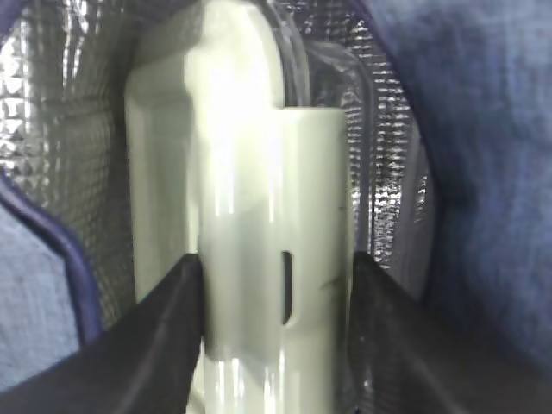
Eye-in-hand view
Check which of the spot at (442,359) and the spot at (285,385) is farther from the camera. the spot at (285,385)
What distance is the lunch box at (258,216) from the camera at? around 9.6 cm
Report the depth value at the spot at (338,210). around 9.9 cm
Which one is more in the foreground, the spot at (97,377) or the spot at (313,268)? the spot at (97,377)
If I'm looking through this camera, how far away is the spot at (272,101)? around 9.5 cm
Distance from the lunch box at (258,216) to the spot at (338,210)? around 1.9 cm
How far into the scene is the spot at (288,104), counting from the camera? around 9.8 cm
